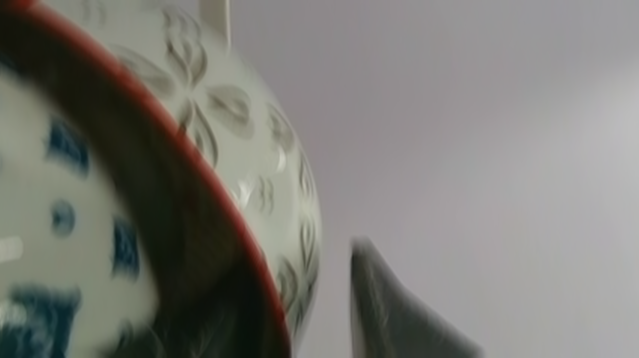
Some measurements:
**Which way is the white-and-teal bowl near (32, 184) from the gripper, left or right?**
Left.

